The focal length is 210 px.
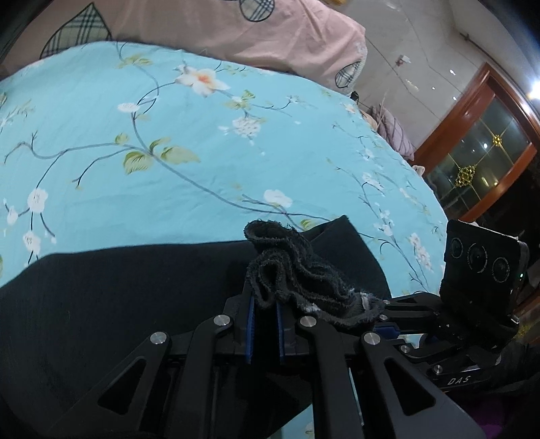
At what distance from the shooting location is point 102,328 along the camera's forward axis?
0.08m

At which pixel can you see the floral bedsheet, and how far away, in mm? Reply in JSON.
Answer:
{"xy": [169, 135], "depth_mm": 204}

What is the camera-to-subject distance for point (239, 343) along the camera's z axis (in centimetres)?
6.9

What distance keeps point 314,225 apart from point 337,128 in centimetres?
32.0

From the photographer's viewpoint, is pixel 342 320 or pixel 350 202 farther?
pixel 350 202

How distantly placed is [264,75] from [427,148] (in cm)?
170.7

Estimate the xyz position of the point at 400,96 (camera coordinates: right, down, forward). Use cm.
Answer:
(109.7, -105.7, 116.3)

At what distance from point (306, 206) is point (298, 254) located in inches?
5.56

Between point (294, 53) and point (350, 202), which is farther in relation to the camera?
point (294, 53)

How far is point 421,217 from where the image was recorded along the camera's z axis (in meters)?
0.37

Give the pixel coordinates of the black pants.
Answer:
[118, 287]

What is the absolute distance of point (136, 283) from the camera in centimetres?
10.1

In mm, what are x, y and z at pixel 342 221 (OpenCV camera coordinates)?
(72, -5, 187)

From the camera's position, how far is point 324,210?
24.4cm

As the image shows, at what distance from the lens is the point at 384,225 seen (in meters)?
0.28

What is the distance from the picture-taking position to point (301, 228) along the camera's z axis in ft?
0.71

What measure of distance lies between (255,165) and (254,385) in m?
0.22

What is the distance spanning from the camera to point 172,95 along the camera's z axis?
0.814ft

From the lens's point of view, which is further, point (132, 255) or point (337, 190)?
point (337, 190)
